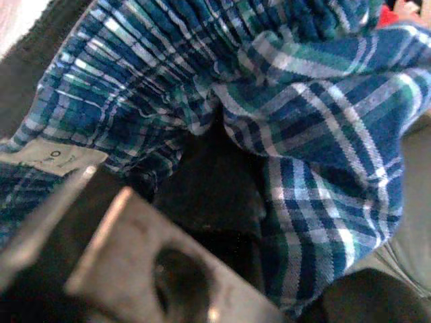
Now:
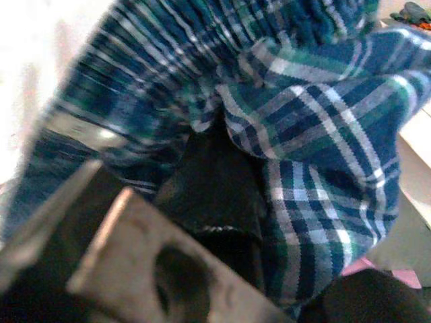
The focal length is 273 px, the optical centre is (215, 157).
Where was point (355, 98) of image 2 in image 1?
moved
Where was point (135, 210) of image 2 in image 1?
on the gripper
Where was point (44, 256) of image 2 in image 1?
on the gripper
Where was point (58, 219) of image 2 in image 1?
on the gripper
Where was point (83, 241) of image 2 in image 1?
on the gripper
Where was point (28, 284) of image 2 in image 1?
on the gripper
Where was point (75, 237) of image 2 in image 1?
on the gripper
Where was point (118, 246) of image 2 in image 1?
on the gripper
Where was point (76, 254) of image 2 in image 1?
on the gripper
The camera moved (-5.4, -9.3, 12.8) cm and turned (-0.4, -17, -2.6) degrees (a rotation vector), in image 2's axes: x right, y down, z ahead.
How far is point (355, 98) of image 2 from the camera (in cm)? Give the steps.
In image 1: it moved, so can't triangulate
Depth: about 6.2 cm
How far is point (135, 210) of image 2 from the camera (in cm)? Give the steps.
In image 1: it moves with the camera, so can't triangulate
Depth: about 5.4 cm
